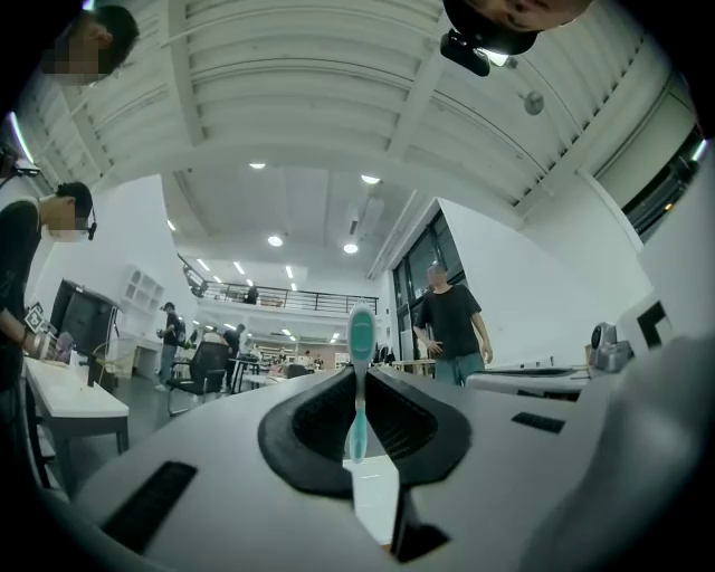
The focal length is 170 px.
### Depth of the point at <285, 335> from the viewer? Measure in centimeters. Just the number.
616.0

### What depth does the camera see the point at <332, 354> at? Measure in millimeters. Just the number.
6945

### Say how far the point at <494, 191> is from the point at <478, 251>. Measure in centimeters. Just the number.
112.8

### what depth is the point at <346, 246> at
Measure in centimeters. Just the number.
582.5

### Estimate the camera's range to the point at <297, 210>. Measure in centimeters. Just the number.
508.0

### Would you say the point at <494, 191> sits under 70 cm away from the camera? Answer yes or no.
No

